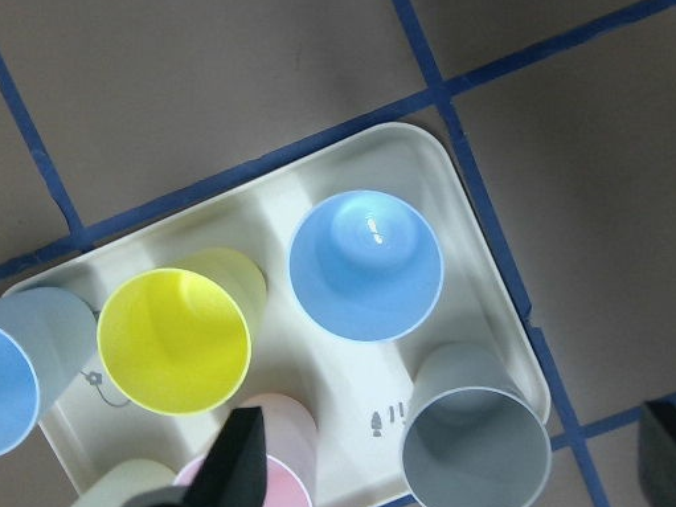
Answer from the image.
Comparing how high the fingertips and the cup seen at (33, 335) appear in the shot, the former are lower.
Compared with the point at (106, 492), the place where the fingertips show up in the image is higher.
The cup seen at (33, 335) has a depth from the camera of 31 cm.
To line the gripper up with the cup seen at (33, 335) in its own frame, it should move 20 cm to the left and 3 cm down.
